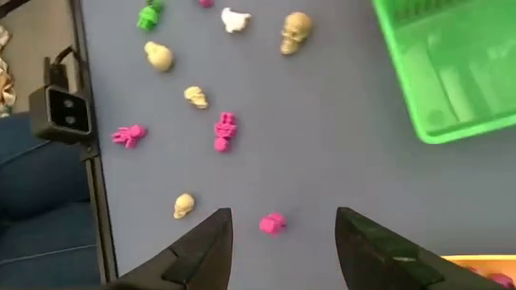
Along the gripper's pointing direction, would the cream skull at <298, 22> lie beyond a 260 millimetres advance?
no
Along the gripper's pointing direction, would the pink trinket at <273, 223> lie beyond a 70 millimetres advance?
yes
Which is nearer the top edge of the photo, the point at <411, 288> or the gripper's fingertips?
the gripper's fingertips
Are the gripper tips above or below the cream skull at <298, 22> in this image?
below
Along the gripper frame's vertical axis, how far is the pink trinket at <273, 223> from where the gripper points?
down 2.3 inches
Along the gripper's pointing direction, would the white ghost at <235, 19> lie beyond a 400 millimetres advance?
no
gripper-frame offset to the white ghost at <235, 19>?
left 1.2 inches, then up 3.4 inches, then forward 8.2 inches
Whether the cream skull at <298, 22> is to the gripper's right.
yes
